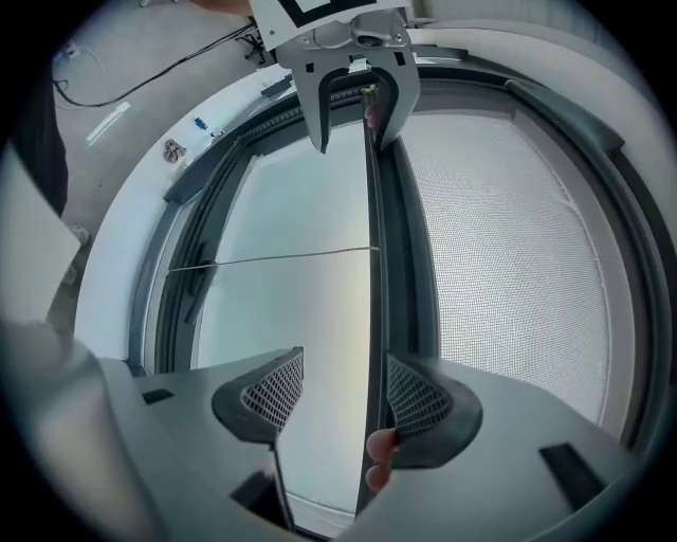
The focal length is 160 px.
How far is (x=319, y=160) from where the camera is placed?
11.99 inches

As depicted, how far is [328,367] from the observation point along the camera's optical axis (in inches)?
6.91

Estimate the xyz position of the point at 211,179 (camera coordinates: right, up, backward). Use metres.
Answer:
(-0.336, 0.235, -0.306)

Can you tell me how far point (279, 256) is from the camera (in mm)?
253

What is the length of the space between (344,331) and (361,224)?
14.6 cm

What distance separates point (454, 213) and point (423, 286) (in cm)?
15.3

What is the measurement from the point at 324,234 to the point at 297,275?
7.4 cm

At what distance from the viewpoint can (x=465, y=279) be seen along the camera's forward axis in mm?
158

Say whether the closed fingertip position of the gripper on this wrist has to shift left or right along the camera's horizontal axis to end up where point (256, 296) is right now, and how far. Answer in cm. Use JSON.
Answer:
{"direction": "left", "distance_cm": 13.4}

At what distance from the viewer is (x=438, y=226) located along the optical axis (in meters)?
0.187

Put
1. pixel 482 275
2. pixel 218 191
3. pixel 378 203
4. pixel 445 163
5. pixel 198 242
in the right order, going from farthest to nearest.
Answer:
pixel 218 191 → pixel 198 242 → pixel 445 163 → pixel 482 275 → pixel 378 203

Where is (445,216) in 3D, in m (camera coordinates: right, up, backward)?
(0.139, 0.073, -0.187)

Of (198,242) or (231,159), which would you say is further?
(231,159)

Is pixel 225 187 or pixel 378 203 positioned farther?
pixel 225 187

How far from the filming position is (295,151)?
353 millimetres

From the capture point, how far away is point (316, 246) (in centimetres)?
23.5

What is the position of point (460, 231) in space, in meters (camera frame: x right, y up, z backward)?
(0.152, 0.051, -0.175)

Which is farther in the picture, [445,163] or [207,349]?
[207,349]

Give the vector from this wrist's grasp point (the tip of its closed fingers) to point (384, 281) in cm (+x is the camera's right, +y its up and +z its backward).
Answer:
(3.8, 4.6, -0.8)

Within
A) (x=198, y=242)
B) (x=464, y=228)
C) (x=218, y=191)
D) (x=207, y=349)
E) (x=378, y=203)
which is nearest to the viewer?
(x=378, y=203)

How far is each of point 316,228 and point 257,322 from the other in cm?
17.6

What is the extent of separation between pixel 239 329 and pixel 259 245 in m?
0.156

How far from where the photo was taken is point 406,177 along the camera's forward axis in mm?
126

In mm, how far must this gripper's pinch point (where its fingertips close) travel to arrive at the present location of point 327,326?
89

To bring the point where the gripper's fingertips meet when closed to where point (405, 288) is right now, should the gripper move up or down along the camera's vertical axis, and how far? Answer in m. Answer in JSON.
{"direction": "up", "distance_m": 0.040}

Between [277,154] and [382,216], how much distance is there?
447 mm

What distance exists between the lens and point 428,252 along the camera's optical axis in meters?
0.108
